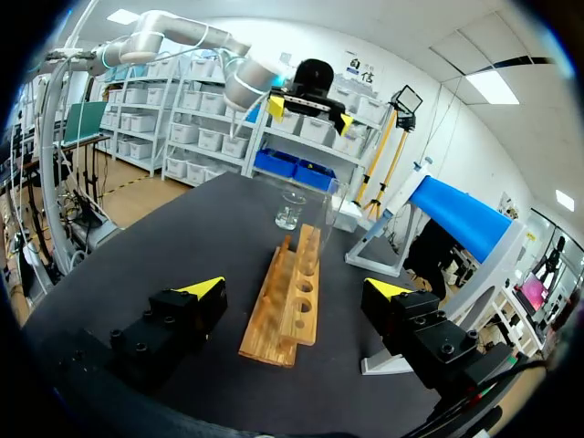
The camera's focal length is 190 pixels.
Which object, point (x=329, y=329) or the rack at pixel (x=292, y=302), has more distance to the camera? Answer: point (x=329, y=329)
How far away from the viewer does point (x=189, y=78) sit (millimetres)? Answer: 1578
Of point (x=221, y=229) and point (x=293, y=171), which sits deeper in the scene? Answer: point (x=293, y=171)
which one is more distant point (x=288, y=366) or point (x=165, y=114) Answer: point (x=165, y=114)
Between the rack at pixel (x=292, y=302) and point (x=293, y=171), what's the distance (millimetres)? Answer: 1768
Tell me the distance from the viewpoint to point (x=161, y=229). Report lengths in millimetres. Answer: 326
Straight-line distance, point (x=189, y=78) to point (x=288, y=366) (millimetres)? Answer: 2581
